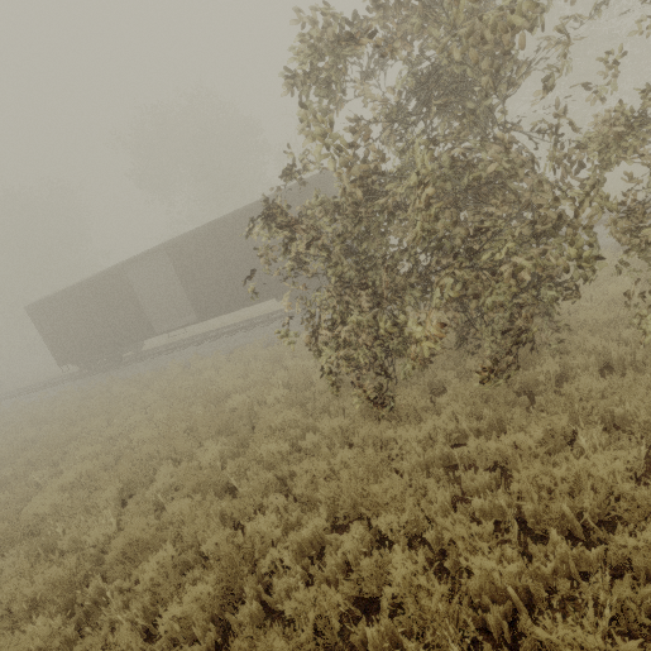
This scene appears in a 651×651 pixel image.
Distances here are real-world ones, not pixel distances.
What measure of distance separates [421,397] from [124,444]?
8.21m

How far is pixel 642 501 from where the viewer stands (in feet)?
11.1

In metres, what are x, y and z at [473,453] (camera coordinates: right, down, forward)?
(1.99, 1.72, 5.28)

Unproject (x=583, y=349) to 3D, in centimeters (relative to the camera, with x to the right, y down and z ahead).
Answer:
(432, 41, 661)

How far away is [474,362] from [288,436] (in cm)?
380

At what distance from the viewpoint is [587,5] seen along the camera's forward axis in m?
20.6

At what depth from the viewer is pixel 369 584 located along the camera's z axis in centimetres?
398

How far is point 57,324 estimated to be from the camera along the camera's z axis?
22083 mm

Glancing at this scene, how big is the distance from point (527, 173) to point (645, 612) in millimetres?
4798

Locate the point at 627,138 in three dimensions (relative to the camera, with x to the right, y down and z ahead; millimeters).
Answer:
(3735, -2300, 4974)

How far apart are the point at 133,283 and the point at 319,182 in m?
14.3

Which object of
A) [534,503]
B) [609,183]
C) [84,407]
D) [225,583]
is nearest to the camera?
[534,503]

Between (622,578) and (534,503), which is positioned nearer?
(622,578)

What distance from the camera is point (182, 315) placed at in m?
23.3

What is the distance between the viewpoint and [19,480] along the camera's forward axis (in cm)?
1112

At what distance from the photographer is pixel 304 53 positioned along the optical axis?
6.00 m

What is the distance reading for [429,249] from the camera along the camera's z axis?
6932 millimetres

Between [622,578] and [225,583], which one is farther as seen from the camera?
[225,583]

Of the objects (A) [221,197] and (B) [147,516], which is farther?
(A) [221,197]

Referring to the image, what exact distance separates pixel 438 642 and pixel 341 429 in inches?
161

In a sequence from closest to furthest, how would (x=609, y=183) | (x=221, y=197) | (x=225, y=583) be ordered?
(x=225, y=583), (x=609, y=183), (x=221, y=197)

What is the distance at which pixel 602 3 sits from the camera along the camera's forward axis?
4678 mm

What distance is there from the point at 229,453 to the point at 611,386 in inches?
267
